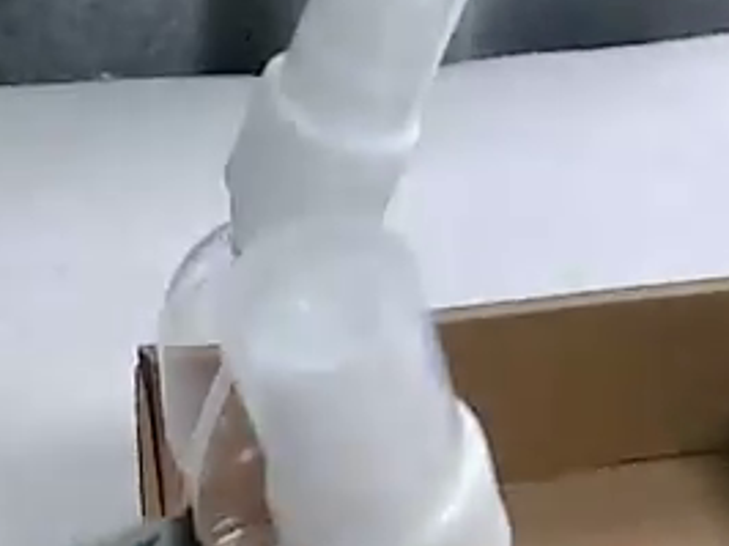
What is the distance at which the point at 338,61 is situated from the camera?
162 mm

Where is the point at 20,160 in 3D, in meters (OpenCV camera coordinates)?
(-0.097, -0.032, 0.344)

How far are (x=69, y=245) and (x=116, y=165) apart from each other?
0.04m

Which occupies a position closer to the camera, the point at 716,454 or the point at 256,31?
the point at 716,454

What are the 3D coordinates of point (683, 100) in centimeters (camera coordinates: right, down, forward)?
(9.8, -5.3, 38.7)

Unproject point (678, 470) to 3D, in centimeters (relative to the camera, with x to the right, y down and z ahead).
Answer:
(6.9, 4.4, 27.8)

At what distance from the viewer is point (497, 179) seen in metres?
0.35

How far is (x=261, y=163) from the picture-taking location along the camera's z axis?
176mm

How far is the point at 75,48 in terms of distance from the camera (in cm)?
39.9

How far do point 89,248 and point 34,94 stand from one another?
0.233 feet

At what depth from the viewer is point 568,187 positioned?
0.35 m

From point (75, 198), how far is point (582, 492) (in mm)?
157

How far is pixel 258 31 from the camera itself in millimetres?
399

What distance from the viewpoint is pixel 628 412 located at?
0.27 m

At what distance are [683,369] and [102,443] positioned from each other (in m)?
0.13

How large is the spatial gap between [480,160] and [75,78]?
0.461ft

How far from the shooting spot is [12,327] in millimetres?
299

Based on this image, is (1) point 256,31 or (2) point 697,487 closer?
(2) point 697,487

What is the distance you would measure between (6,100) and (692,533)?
0.23 meters

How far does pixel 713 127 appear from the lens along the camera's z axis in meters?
0.38
